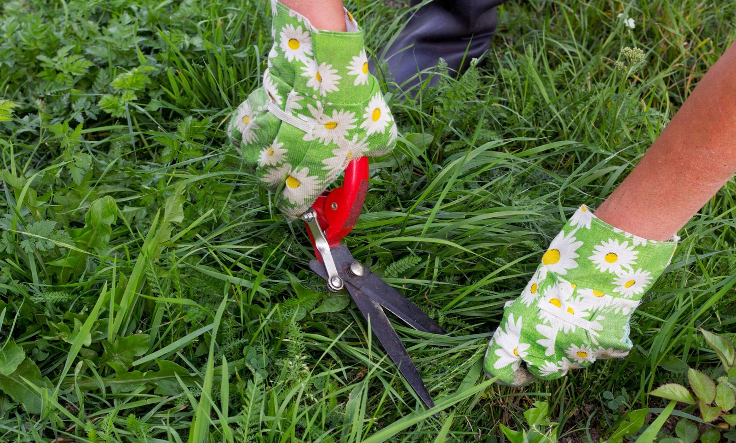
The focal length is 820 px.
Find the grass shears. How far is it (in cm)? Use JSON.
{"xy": [359, 276], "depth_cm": 74.7}
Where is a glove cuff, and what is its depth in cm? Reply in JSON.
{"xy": [605, 258], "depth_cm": 66.5}
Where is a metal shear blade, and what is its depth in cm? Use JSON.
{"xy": [377, 317], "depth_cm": 73.3}
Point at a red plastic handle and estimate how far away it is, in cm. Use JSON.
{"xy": [342, 203], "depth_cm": 71.8}
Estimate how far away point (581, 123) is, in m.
0.890
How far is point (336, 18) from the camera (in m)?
0.633
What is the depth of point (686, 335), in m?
0.740
